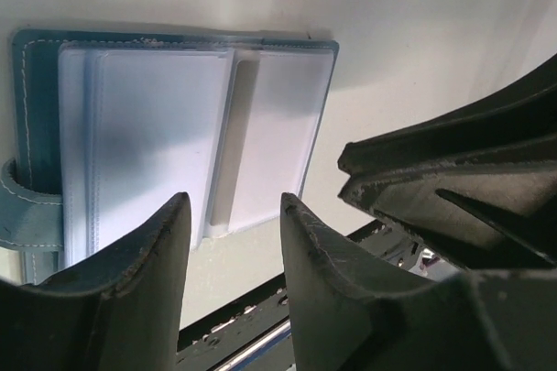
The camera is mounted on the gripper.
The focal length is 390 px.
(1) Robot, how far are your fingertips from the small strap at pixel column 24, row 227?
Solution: 7.1 centimeters
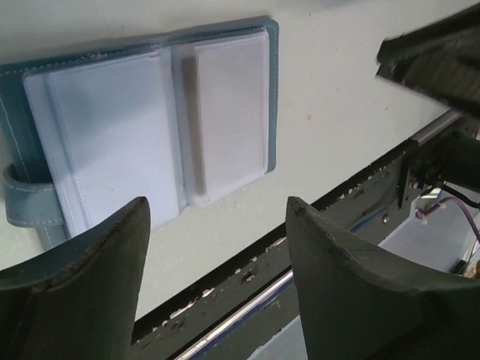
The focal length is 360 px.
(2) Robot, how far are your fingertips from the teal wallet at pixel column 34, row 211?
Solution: 8.0 centimeters
